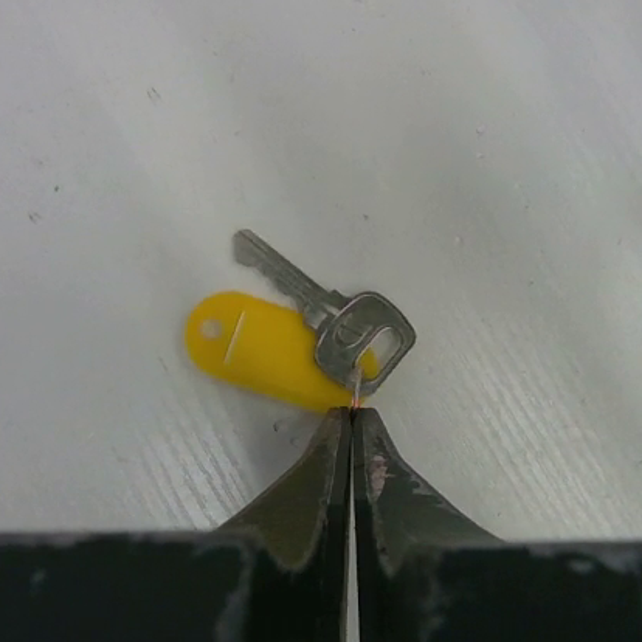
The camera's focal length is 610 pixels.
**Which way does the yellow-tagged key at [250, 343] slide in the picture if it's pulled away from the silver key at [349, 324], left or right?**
left

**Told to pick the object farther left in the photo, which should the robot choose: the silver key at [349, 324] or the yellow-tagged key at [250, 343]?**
the yellow-tagged key

